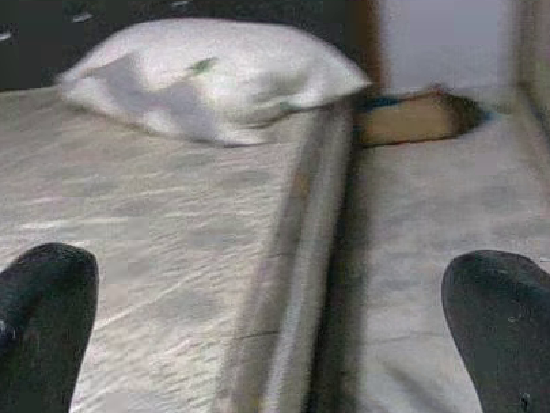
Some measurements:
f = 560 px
> The pillow at (211, 78): how much farther than the spot at (193, 329)? Roughly is fine. Tell me briefly.
38 centimeters.
> Tell me: the spot at (208, 306) or the spot at (203, 237), which is nearer the camera? Answer in a sentence.
It's the spot at (208, 306).
> In this picture, how far from the camera is the spot at (15, 218)? Roughly is fine. Tell me briefly.
Somewhere near 90 centimeters.
> Who's closer to the camera, the spot at (537, 378) or the spot at (109, 185)? Tell me briefly.
Should be the spot at (537, 378).
